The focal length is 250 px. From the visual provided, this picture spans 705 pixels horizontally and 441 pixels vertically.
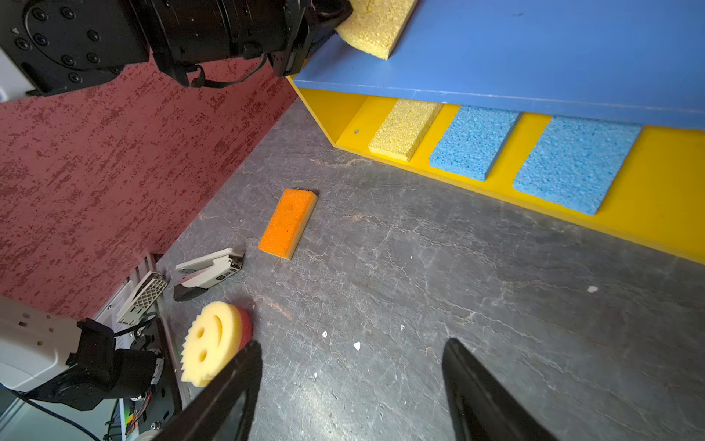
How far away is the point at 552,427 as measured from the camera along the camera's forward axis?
7.92 inches

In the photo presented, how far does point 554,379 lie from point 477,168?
0.680 feet

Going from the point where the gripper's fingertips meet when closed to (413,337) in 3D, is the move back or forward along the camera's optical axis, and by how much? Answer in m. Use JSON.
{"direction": "forward", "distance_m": 0.180}

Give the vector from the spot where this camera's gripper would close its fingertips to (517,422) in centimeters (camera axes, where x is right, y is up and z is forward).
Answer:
(4.0, 0.4, -3.6)

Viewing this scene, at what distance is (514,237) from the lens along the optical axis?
0.900 feet

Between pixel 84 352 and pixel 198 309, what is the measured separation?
0.150 meters

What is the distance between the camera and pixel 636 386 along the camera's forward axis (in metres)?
0.191

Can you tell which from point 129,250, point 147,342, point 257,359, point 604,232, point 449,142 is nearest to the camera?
point 257,359

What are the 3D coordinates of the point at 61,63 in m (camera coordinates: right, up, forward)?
(-0.192, 0.095, 0.165)

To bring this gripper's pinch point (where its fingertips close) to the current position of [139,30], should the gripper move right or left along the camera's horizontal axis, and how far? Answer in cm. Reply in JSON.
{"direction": "left", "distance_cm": 15.2}

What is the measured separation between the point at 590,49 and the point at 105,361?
0.609 m

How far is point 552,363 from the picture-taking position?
21.8cm

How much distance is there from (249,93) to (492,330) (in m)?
0.691

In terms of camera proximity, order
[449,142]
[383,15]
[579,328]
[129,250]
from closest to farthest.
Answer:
1. [579,328]
2. [383,15]
3. [449,142]
4. [129,250]

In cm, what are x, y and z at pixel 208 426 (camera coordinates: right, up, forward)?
(-3.5, -5.0, 6.3)

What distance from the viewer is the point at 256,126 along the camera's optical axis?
0.686m

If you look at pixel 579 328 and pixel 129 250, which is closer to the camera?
pixel 579 328

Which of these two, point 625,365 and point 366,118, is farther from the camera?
point 366,118

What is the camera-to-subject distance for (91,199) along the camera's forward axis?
519 mm

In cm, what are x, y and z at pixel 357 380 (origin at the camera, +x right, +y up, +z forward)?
(1.2, -17.4, 28.1)

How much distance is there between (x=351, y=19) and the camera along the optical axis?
292 millimetres

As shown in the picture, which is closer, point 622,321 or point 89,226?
point 622,321

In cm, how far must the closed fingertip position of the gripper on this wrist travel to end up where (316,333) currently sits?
25.4

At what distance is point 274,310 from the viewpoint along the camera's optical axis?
1.225 feet

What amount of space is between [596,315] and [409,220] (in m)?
0.198

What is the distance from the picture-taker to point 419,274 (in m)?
0.302

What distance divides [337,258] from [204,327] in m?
0.224
